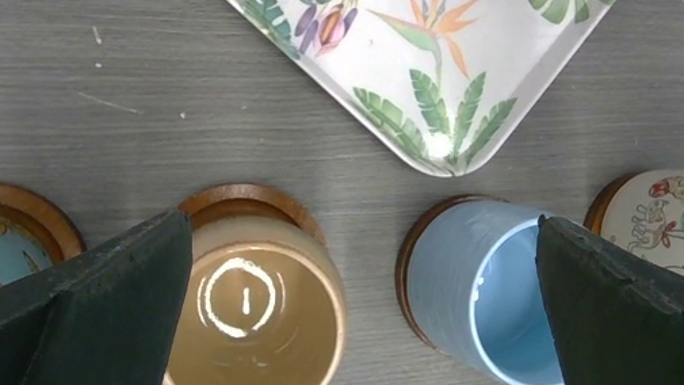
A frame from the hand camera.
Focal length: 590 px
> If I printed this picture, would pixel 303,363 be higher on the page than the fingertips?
Nope
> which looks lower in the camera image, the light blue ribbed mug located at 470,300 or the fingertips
The light blue ribbed mug located at 470,300
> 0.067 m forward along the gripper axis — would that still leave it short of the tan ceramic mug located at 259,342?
Nope
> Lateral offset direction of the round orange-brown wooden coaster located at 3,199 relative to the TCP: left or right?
Left
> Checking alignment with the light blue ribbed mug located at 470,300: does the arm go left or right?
Right
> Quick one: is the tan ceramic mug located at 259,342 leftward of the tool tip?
Yep
